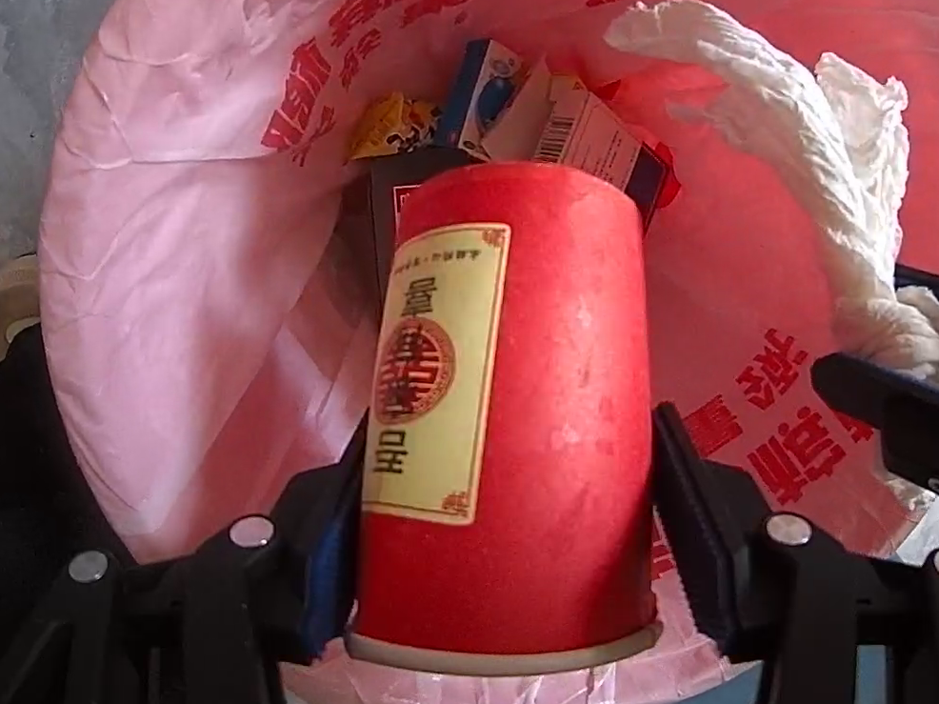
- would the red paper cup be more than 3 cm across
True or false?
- true
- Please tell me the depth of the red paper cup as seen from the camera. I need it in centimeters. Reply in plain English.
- That's 7.9 cm.
